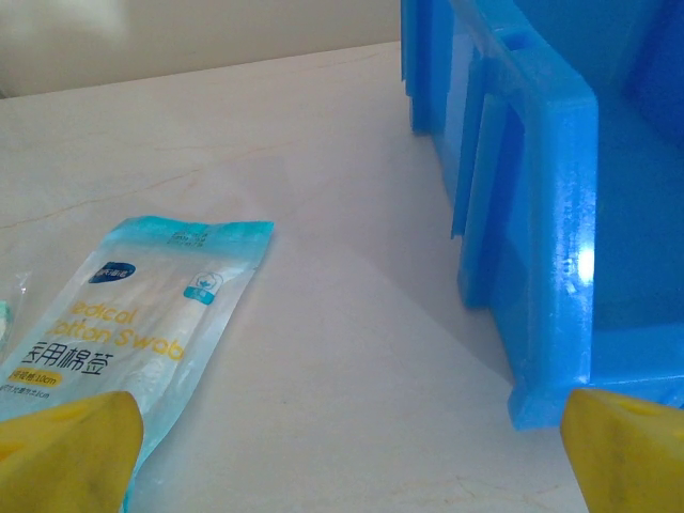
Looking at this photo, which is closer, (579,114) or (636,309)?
(579,114)

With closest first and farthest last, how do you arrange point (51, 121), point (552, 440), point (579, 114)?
point (579, 114) < point (552, 440) < point (51, 121)

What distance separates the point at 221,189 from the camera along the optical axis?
0.842 feet

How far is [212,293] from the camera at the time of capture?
195mm

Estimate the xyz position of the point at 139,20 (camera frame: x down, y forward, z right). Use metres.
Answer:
(-0.210, 0.371, -0.181)

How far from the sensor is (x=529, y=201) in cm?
10.1

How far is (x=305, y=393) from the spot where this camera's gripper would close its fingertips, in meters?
0.077

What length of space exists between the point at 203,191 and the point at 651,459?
0.800 feet

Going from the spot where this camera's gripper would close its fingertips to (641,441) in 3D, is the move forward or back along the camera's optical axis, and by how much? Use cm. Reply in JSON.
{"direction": "back", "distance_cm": 2.4}

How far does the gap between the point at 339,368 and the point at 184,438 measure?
6.5cm

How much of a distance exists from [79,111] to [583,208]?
386 mm

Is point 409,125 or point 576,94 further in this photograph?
point 409,125

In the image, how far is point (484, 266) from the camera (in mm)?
162

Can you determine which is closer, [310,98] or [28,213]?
[28,213]

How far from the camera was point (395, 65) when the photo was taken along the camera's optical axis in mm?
341

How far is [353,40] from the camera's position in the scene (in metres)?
0.403

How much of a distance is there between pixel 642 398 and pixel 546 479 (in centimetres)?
4.6

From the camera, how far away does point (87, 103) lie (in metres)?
0.354

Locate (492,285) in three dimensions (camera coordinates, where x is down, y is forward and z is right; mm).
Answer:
(12, 169, 60)

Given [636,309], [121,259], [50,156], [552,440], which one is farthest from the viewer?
[50,156]

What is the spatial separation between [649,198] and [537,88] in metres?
0.159

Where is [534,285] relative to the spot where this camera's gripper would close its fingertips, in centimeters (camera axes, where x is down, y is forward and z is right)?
(-2.7, 1.1, 4.6)

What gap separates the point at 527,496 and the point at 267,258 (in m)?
0.149

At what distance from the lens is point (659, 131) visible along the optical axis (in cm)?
24.1

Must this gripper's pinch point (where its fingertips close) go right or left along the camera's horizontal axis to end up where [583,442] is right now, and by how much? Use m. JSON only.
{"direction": "right", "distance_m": 0.048}

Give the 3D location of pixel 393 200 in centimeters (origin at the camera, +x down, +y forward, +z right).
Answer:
(-3.1, 23.4, 2.9)

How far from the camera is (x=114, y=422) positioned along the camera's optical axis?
86 millimetres
